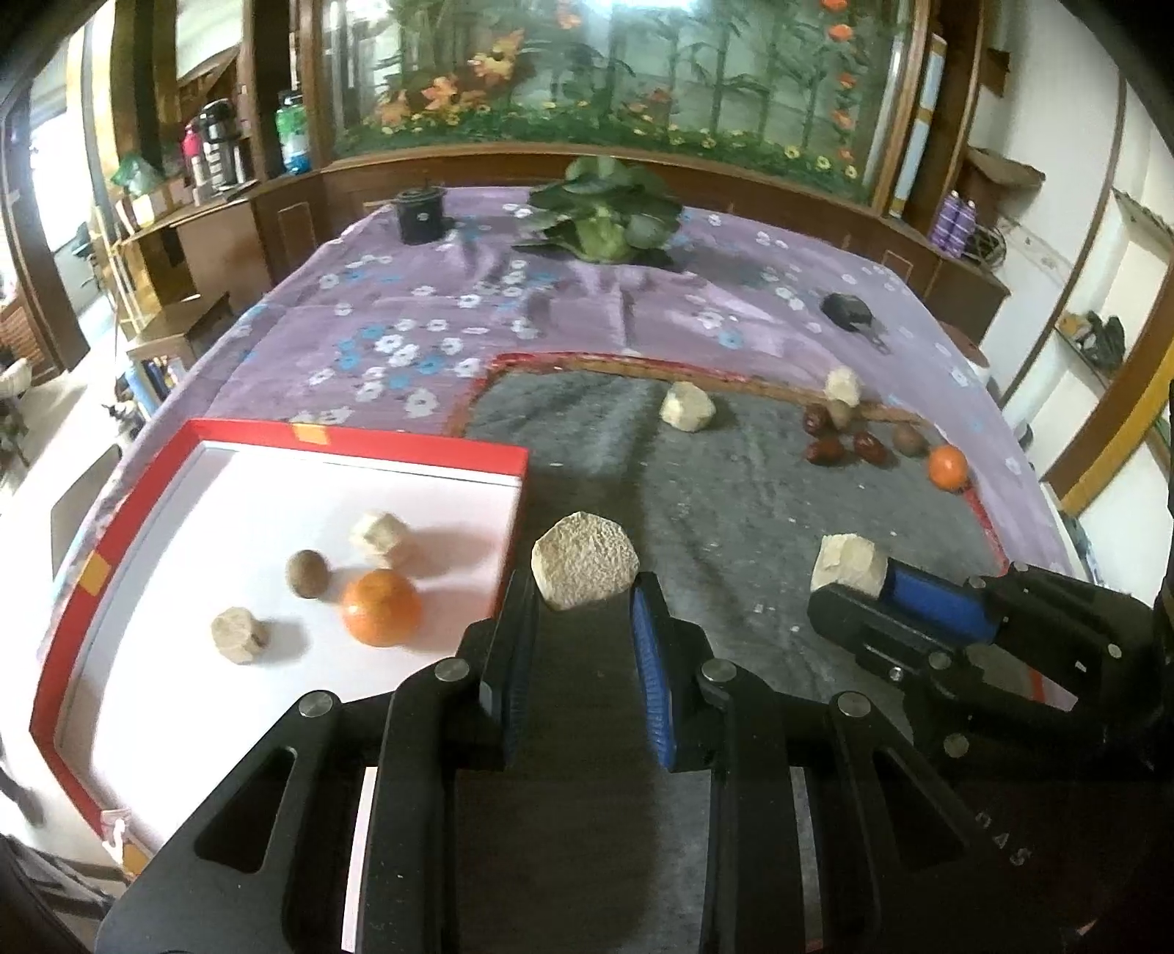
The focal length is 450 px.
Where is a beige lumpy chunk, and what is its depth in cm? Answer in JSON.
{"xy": [585, 559], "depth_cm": 11.2}
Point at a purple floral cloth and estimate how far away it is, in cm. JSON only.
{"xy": [412, 323], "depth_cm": 35.4}
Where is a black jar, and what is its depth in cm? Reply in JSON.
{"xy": [420, 213], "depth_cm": 44.7}
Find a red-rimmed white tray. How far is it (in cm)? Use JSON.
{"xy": [469, 458], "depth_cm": 22.8}
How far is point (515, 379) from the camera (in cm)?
29.5
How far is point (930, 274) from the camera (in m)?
1.050
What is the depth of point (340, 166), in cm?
100.5
